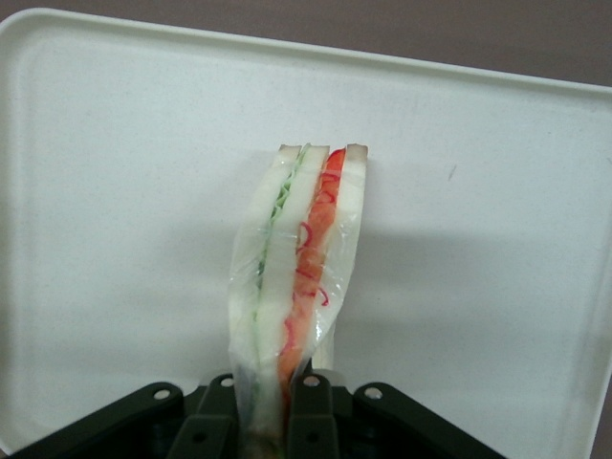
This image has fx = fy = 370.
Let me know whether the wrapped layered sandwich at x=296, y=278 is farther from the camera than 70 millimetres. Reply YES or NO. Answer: YES.
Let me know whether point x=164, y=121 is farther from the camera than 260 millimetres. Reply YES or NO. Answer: NO.
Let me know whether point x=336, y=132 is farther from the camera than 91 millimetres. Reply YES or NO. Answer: YES.
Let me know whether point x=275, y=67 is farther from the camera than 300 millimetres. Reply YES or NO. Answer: NO.
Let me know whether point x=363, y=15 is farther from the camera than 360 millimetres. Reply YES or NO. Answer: NO.
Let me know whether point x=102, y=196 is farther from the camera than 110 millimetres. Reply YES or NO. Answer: YES.
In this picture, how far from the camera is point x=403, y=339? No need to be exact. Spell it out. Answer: Two hundred thirty-three millimetres.
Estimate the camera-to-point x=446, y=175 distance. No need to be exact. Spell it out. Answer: Two hundred nineteen millimetres.
